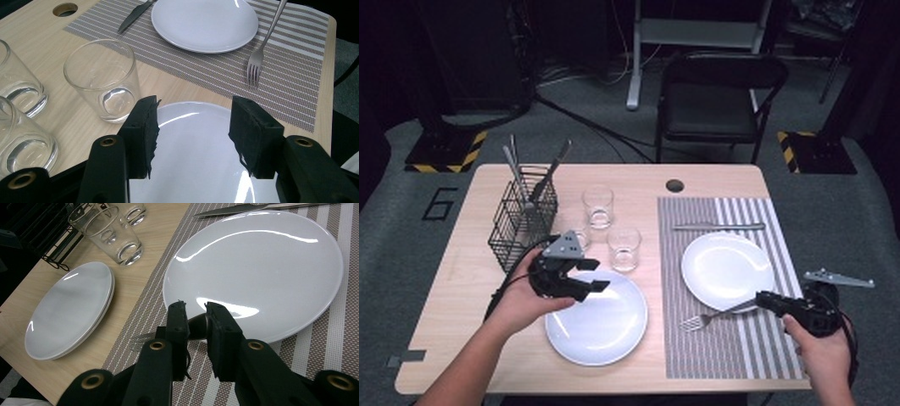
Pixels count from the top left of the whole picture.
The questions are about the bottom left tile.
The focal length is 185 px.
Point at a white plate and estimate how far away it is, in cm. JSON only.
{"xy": [258, 266], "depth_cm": 22.7}
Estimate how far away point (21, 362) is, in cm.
34.4
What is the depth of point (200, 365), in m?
0.20
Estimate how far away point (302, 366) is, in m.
0.16
